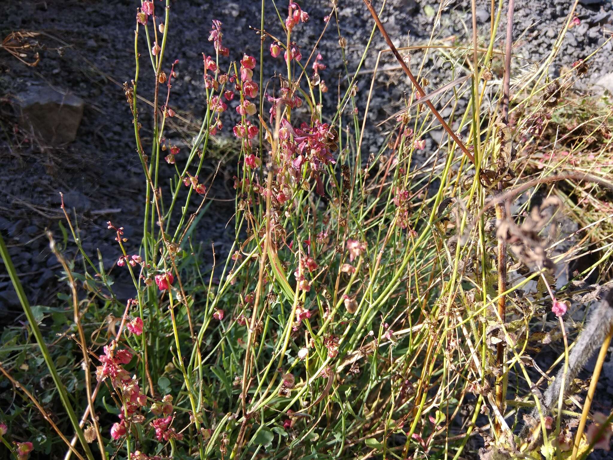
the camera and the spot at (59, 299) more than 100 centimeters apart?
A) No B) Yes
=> A)
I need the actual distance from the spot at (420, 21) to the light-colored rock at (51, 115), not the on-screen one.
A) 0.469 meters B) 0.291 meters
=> A)
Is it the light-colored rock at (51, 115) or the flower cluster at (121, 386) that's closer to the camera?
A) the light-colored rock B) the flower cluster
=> B)
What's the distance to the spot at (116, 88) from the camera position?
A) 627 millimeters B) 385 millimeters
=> A)
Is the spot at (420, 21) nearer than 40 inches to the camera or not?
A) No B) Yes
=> B)
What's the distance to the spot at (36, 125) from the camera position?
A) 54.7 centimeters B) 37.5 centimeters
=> A)
